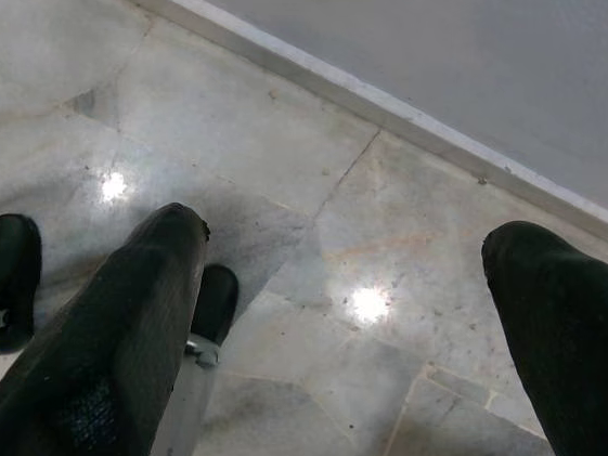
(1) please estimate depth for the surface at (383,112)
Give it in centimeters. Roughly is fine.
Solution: 56
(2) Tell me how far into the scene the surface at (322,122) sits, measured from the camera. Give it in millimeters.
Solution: 625
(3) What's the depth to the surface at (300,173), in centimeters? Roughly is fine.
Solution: 63
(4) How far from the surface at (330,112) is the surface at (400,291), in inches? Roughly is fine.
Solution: 11
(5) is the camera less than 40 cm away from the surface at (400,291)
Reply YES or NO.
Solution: NO
